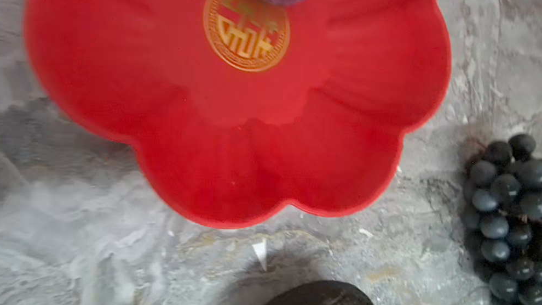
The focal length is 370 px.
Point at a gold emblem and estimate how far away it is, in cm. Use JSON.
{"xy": [245, 24], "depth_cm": 24.7}
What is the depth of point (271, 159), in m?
0.23
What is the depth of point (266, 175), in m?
0.22
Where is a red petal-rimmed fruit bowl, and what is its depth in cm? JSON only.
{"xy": [263, 102], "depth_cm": 24.8}
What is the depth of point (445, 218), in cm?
29.6
